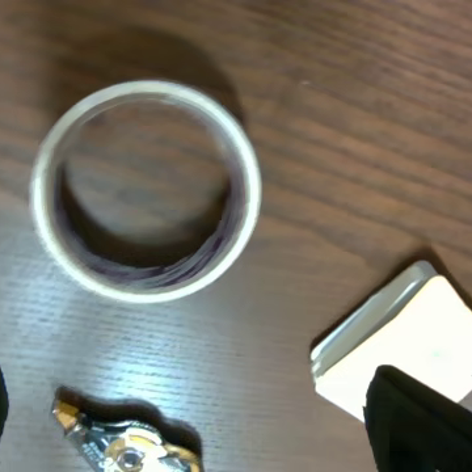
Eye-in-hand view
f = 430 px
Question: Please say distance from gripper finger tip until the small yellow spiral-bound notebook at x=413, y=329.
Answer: 16.8 cm

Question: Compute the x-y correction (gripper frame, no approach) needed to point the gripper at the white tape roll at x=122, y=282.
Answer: left 2.5 cm, then down 2.7 cm

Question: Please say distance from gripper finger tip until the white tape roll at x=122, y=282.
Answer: 9.4 cm

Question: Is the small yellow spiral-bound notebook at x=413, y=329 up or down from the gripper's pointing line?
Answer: down

